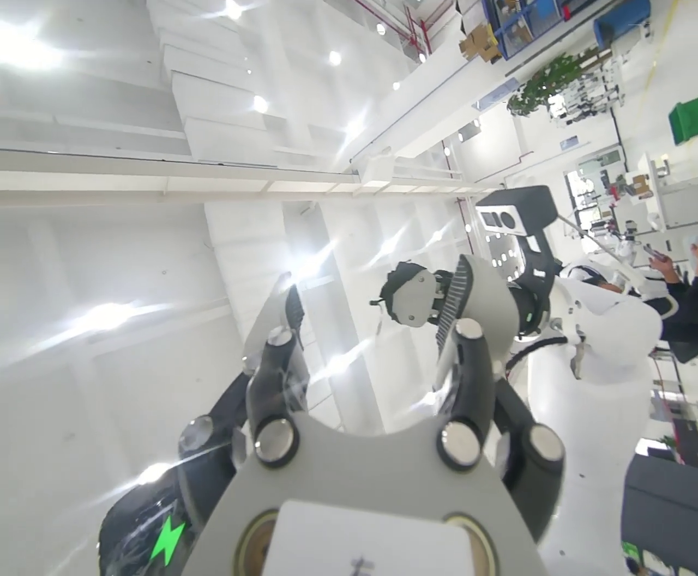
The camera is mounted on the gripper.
What's the camera's distance to the surface at [149, 16]? (in feet) No need to be exact. Leave out the unit. 11
What's the camera's distance to the surface at [248, 299]? (in feet) No need to be exact. Leave out the unit. 16
What's the camera's distance to the surface at [107, 85]? (in feet) No need to be exact. Leave out the unit. 10
What's the camera's distance to the surface at [110, 113]? (in feet) No need to be exact. Leave out the unit. 11
What's the camera's distance to the surface at [219, 115]? (in feet) No need to be exact. Leave out the unit. 13
